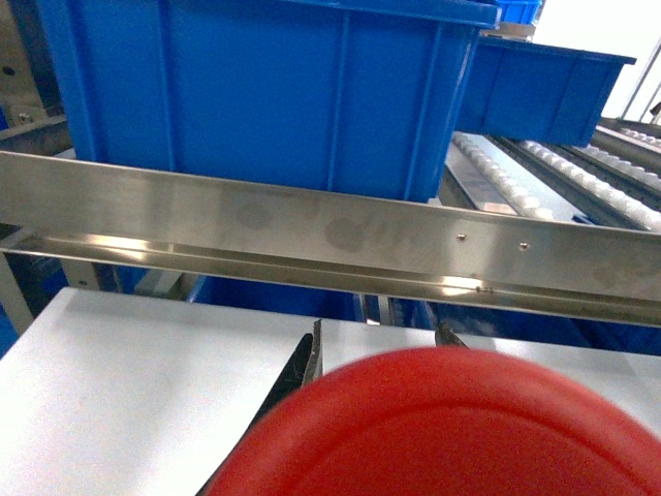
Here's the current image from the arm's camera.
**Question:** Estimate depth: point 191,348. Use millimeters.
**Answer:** 423mm

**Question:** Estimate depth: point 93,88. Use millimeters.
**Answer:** 327mm

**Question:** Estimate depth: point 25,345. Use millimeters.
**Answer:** 405mm

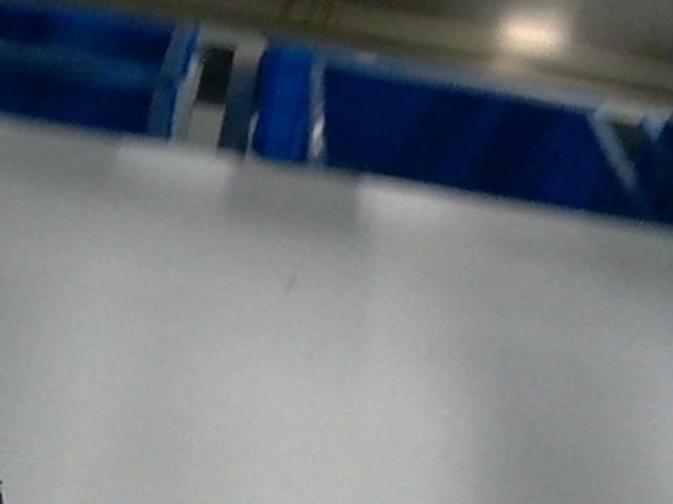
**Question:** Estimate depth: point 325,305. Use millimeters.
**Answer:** 336mm

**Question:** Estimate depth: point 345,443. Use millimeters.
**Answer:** 291mm

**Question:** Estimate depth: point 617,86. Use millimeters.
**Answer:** 326mm

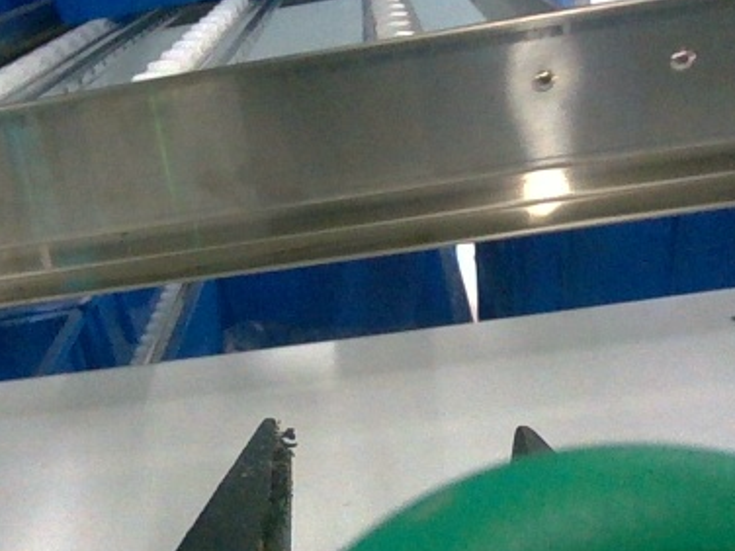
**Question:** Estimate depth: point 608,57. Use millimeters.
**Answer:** 331mm

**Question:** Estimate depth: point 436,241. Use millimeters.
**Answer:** 377mm

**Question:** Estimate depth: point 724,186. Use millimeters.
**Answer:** 364mm

